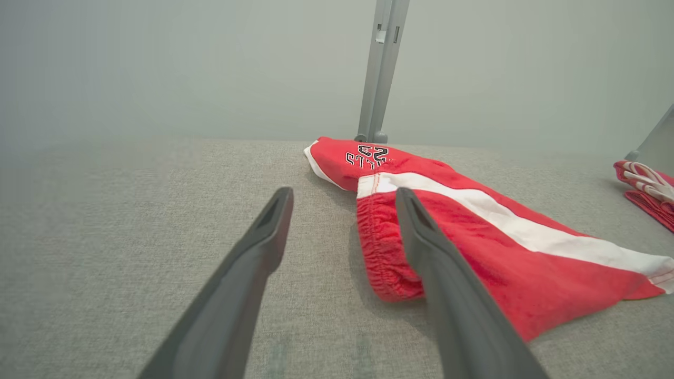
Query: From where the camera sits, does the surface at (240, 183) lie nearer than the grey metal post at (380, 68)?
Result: Yep
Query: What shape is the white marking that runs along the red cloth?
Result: It is a long stripe that runs along the length of the cloth.
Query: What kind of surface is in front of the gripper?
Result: It is a flat, grey surface that looks like fabric.
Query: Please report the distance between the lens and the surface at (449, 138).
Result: 70.7 centimetres
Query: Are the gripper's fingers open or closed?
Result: Open, with a gap between them
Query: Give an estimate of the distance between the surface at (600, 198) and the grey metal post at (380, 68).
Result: 45.0 centimetres
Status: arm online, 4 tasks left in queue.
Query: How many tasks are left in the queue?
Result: There are 4 tasks left in the queue.
